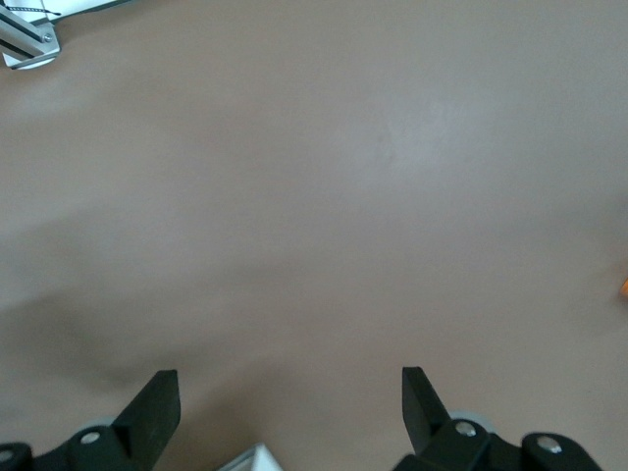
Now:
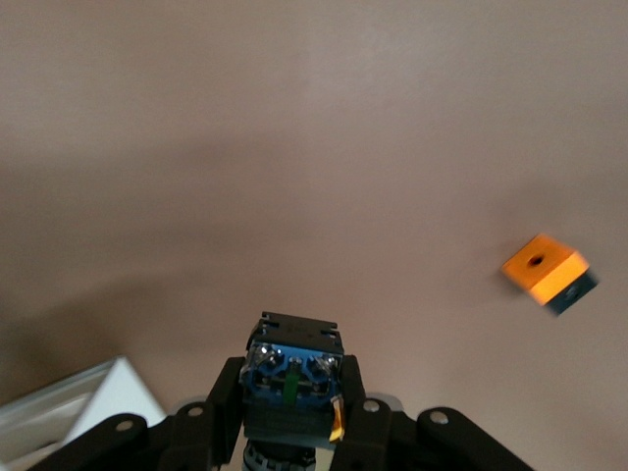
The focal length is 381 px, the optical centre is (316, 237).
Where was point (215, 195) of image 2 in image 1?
[329, 269]
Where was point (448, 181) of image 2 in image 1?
[540, 214]
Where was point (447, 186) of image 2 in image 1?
[541, 219]
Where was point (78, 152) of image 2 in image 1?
[211, 253]
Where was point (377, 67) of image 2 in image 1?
[450, 131]
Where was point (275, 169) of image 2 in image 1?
[378, 235]
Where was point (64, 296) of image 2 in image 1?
[204, 389]
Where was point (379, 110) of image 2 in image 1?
[460, 166]
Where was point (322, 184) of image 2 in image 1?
[423, 241]
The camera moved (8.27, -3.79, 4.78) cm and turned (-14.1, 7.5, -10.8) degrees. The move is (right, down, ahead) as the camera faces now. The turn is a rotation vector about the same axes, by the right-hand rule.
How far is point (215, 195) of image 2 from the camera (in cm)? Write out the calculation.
Same point in image 1: (329, 269)
Lens distortion: small
With the camera's turn undone = (329, 269) rotated by (14.1, -7.5, 10.8) degrees = (282, 172)
Disparity in x = 282 - 215 = 67 px
Pixels from centre = 282 - 316 = -34 px
Depth = (focal length × move right - pixels from centre × move ahead) / disparity = (381 × 8.27 - (-34) × 4.78) / 67 = (3150.87 - (-162.52)) / 67 = 3313.39 / 67 = 49.5 cm
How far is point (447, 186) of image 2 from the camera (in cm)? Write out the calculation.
Same point in image 1: (541, 219)
Lens distortion: small
With the camera's turn undone = (541, 219) rotated by (14.1, -7.5, 10.8) degrees = (492, 164)
Disparity in x = 492 - 447 = 45 px
Pixels from centre = 492 - 316 = 176 px
Depth = (focal length × move right - pixels from centre × move ahead) / disparity = (381 × 8.27 - 176 × 4.78) / 45 = (3150.87 - 841.28) / 45 = 2309.59 / 45 = 51.3 cm
